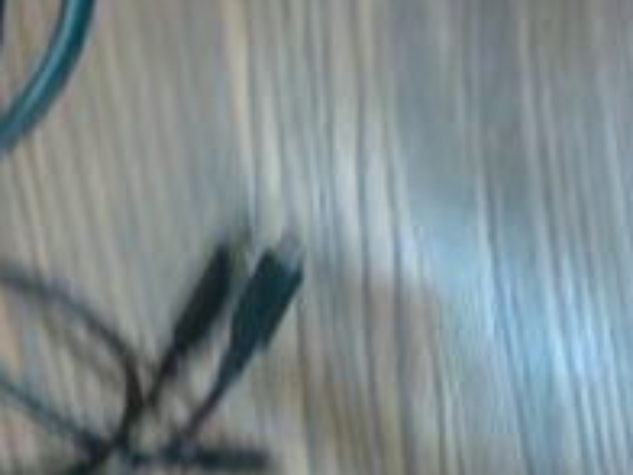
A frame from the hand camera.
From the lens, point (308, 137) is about 350 mm away.
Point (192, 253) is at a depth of 358 mm.
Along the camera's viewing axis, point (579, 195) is 323 mm out.
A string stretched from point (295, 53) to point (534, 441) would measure 142 mm.
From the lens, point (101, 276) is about 368 mm away.
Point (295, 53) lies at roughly 354 mm from the camera.
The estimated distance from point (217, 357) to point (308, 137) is 78 mm.
